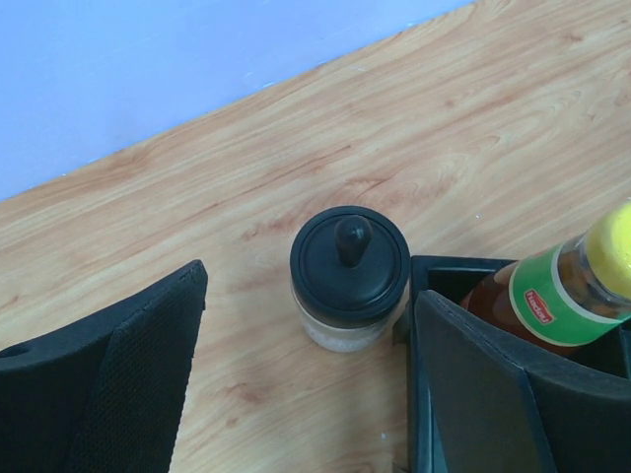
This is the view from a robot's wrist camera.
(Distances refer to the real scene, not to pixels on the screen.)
So how far is pixel 485,197 from pixel 355,354? No need to be exact.
167 millimetres or so.
Pixel 435,392 — depth? No need to be exact.
Estimated at 126 millimetres.
Between pixel 342,365 and pixel 151,136, how far is it? No need to be exact.
I'd say 261 millimetres.
